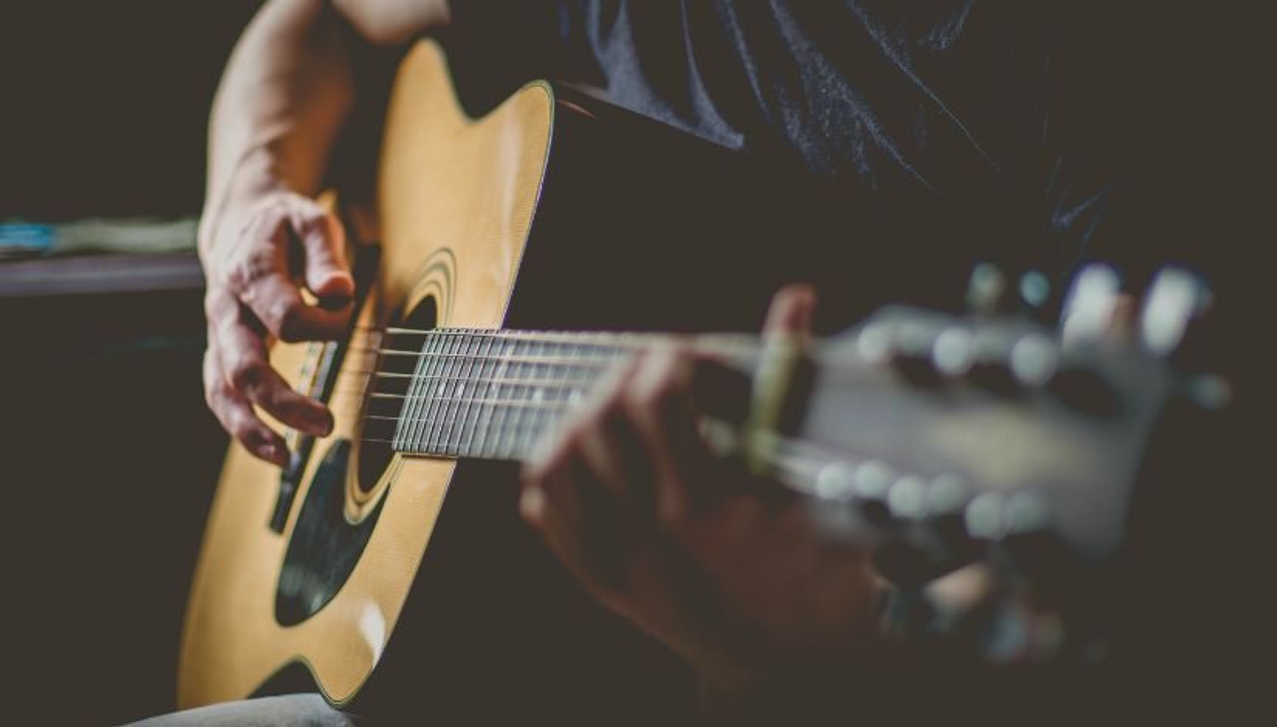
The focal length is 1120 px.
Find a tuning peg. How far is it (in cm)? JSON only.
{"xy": [1170, 310], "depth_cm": 29.6}
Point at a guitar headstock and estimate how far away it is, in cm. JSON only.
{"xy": [992, 424], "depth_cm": 32.2}
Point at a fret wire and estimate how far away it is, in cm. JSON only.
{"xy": [480, 393], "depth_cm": 47.6}
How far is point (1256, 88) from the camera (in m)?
0.42
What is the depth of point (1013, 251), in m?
0.53
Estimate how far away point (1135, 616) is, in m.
0.31
